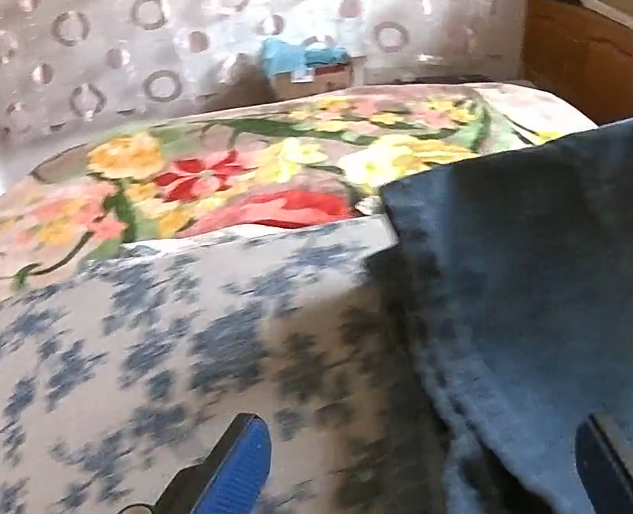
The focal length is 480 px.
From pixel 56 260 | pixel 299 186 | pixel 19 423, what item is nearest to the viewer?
pixel 19 423

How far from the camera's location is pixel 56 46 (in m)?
1.535

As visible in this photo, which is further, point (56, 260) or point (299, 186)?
point (299, 186)

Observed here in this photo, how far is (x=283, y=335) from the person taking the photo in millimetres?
278

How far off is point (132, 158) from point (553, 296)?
103.4 cm

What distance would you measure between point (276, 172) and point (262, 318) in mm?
693

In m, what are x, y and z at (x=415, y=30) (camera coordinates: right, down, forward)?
(0.358, -0.929, 1.779)

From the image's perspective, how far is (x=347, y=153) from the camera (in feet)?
3.272

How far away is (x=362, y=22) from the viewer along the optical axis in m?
1.756

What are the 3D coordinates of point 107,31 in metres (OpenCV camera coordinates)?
(-0.831, -0.850, 1.562)

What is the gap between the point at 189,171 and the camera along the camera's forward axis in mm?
1006

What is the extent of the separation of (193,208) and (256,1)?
1.154 m

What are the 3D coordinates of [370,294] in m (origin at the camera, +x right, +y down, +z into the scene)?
(0.034, 0.023, 0.298)

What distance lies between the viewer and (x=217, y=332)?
0.285m

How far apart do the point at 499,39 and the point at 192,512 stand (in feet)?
7.157

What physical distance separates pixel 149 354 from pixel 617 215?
0.279 metres

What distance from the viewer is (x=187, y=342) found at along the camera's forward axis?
28.2 cm

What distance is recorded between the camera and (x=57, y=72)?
1.594m

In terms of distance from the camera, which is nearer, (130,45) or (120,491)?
(120,491)

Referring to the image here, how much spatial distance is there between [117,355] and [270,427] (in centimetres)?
11.4

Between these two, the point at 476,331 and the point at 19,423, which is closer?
the point at 476,331

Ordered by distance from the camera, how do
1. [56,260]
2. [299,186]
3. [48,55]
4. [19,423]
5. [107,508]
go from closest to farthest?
[107,508]
[19,423]
[56,260]
[299,186]
[48,55]

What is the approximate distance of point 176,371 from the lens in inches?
10.43
